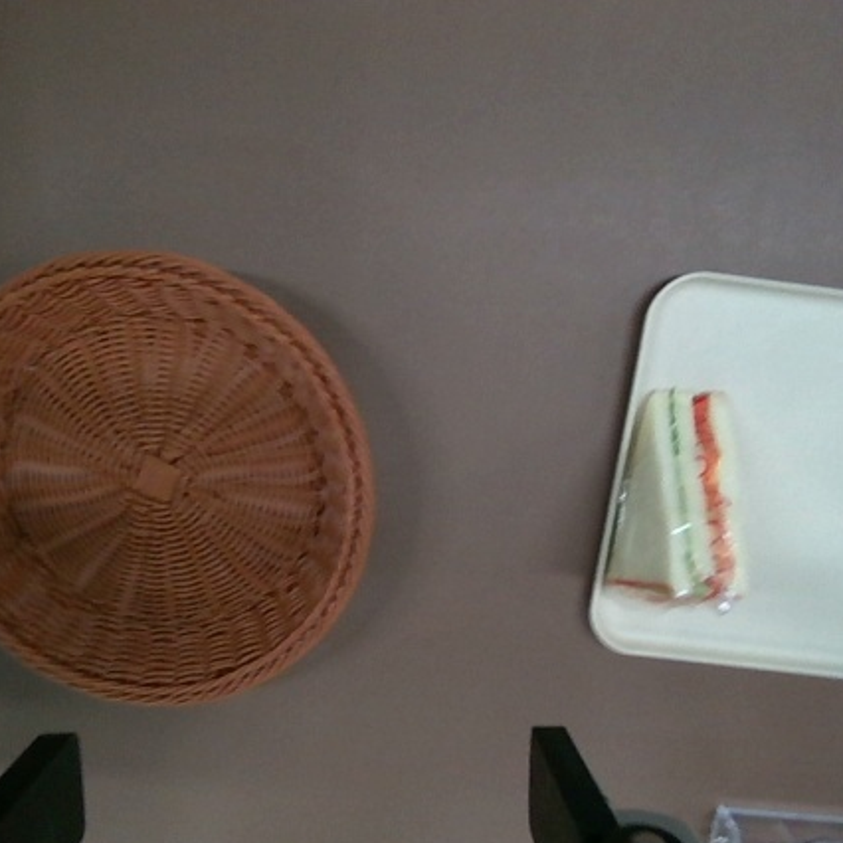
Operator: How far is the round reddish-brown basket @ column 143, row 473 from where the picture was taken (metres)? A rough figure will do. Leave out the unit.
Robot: 0.52
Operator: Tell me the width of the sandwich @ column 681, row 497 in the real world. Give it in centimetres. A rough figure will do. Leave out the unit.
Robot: 7
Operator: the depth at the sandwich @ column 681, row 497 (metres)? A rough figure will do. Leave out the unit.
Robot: 0.50
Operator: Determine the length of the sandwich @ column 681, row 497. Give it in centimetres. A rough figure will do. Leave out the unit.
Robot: 14
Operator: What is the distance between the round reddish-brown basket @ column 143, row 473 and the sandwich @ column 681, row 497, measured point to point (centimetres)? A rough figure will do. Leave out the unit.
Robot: 36
